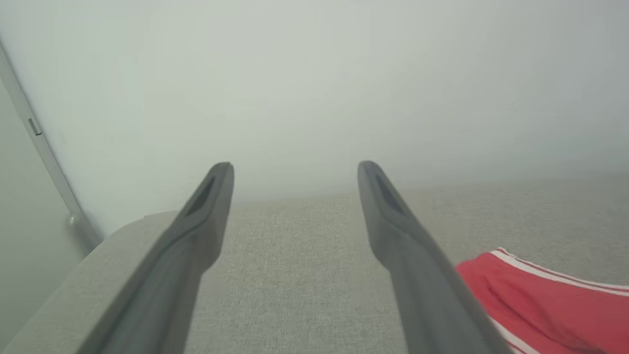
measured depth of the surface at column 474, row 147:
23 inches.
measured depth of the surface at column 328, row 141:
24 inches.
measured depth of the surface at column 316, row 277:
12 inches.
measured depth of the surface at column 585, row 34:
19 inches.
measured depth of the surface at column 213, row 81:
22 inches.
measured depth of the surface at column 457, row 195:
16 inches.
